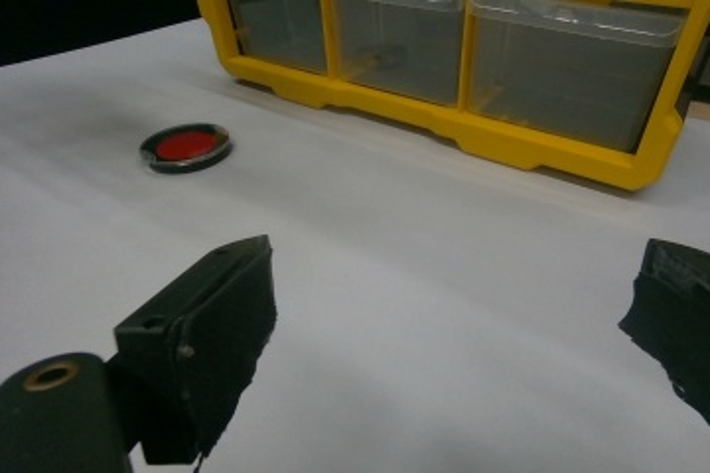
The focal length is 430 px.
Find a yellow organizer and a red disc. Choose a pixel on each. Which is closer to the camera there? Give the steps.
Yellow organizer: pixel (539, 79), depth ≈ 27.0 cm
Red disc: pixel (184, 144), depth ≈ 31.2 cm
Compare the depths: 27.0 < 31.2
Answer: yellow organizer
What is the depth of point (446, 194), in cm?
27.5
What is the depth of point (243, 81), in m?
0.425
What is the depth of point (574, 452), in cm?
15.3
